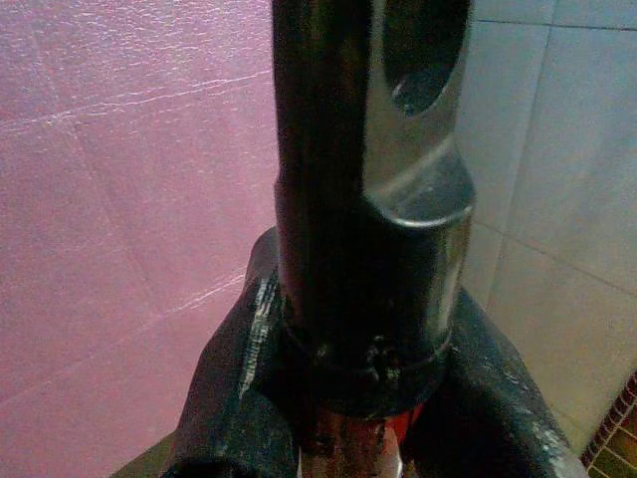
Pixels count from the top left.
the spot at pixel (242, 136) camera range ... 13.1in
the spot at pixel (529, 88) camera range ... 15.8in
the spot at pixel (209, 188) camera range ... 13.1in
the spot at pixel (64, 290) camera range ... 11.4in
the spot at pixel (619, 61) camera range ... 13.1in
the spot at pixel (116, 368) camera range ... 13.8in
